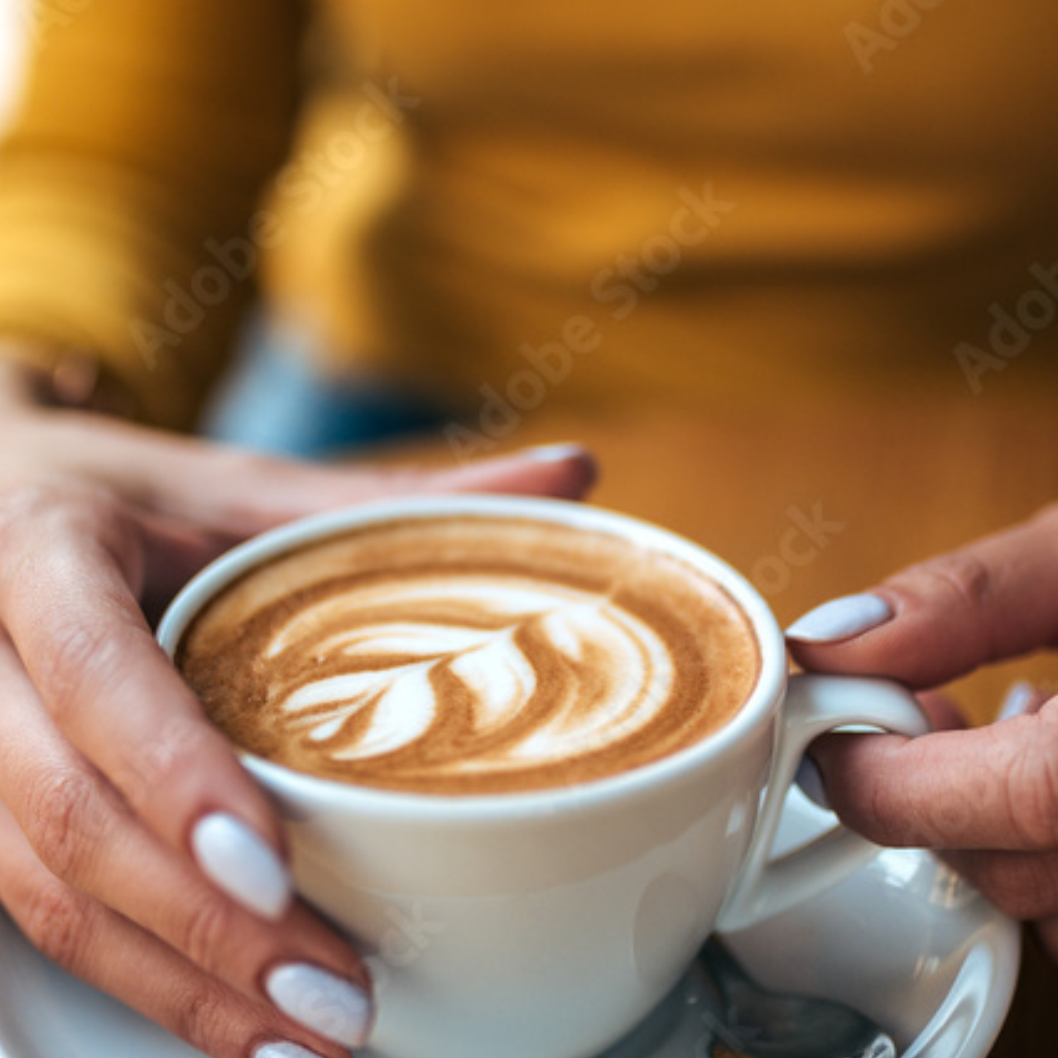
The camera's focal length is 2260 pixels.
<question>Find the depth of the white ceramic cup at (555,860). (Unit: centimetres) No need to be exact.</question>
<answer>32 cm.</answer>
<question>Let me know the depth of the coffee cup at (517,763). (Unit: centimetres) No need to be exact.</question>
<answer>33 cm.</answer>
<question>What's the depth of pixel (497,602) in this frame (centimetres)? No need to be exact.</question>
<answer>38 cm.</answer>
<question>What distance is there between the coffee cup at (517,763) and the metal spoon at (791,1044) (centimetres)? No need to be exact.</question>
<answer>6 cm.</answer>
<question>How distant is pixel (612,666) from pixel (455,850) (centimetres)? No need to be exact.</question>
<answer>6 cm.</answer>
